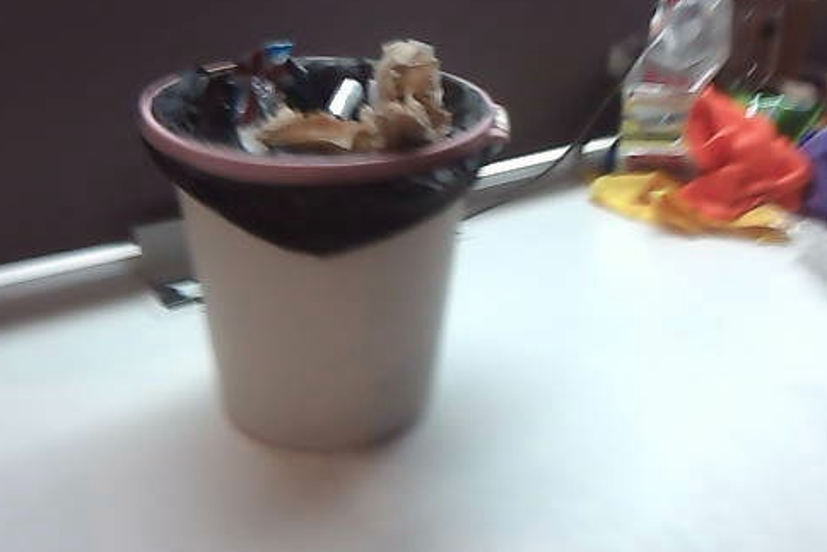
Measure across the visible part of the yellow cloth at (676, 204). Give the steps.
Real span ≈ 24.8 cm
Endpoints: (595, 181), (785, 235)
Span in pixels = √((785 - 595)² + (235 - 181)²) = 198 px
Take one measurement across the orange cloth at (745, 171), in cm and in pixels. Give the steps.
Real span ≈ 16.8 cm
Endpoints: (685, 139), (800, 202)
Span in pixels = √((800 - 685)² + (202 - 139)²) = 131 px
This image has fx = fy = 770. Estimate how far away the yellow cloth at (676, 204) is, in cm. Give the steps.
Depth = focal length · real span / span in pixels = 770 · 24.8 / 198 = 96.4 cm
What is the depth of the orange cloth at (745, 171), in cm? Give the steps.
Depth = focal length · real span / span in pixels = 770 · 16.8 / 131 = 98.7 cm
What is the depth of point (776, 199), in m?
1.001
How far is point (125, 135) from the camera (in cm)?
82.5
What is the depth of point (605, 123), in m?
1.187
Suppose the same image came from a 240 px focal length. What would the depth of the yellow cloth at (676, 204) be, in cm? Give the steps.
Depth = focal length · real span / span in pixels = 240 · 24.8 / 198 = 30.1 cm
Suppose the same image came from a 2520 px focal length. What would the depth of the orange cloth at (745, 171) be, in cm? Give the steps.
Depth = focal length · real span / span in pixels = 2520 · 16.8 / 131 = 323.2 cm
